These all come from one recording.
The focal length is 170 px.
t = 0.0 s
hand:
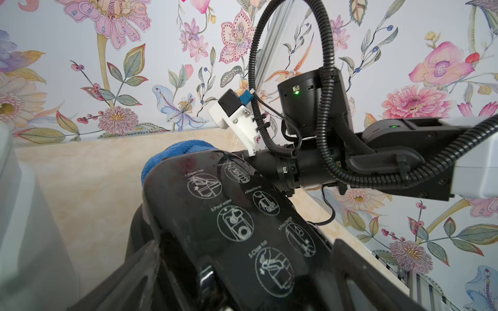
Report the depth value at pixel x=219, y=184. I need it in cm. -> Depth: 14.2 cm.
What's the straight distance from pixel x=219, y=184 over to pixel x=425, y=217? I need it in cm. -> Estimated: 60.1 cm.
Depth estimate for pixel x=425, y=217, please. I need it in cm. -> Roughly 45.9 cm.
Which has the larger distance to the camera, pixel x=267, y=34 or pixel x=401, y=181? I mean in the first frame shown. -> It would be pixel x=267, y=34.
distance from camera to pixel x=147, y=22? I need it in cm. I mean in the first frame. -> Looks like 39.3 cm.
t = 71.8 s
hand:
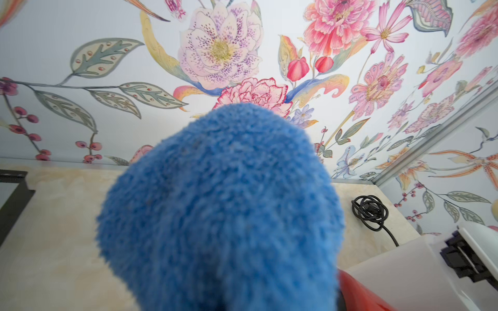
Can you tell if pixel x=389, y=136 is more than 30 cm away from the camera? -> yes
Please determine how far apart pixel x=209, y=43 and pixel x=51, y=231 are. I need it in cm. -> Just about 29.8 cm.
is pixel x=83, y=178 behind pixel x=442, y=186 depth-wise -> no
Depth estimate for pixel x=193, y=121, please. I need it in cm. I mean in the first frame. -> 63.8 cm from the camera.
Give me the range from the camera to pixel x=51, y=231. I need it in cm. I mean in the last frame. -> About 21.1 cm.
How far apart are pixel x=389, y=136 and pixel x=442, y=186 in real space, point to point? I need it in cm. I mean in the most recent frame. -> Around 30.7 cm, point to point.
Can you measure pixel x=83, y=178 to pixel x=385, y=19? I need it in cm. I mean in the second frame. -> Straight line: 54.9 cm.
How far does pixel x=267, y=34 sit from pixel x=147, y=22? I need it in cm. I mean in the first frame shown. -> I get 40.5 cm.
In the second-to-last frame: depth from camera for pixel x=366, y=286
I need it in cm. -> Pixel x=366, y=286 sits about 7.1 cm away.
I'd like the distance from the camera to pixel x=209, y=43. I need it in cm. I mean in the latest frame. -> Roughly 24.0 cm from the viewpoint.
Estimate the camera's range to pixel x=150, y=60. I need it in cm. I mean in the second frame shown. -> Approximately 23.3 cm.
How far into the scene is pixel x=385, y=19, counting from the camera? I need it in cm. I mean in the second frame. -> Pixel x=385, y=19 sits about 29.7 cm away.
